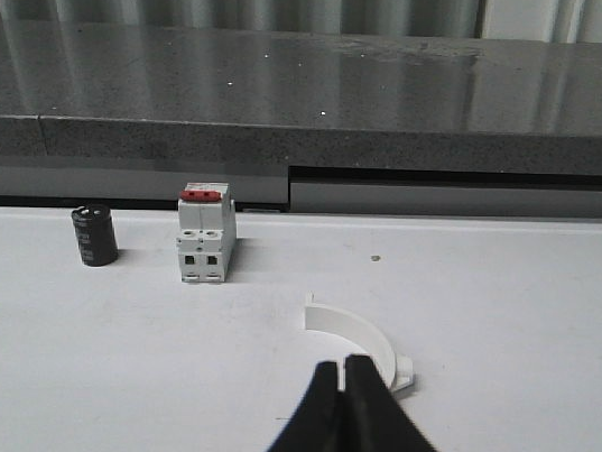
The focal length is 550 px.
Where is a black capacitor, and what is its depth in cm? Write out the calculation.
Pixel: (98, 249)
Opposite edges: (89, 206), (101, 265)
Apparent span = √((101 − 89)² + (265 − 206)²) = 60 px
True span ≈ 5.1 cm
Depth = focal length × true span / apparent span = 550 × 5.1 / 60 = 46.8 cm
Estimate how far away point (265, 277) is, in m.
0.472
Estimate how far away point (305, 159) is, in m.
0.539
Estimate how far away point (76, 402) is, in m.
0.342
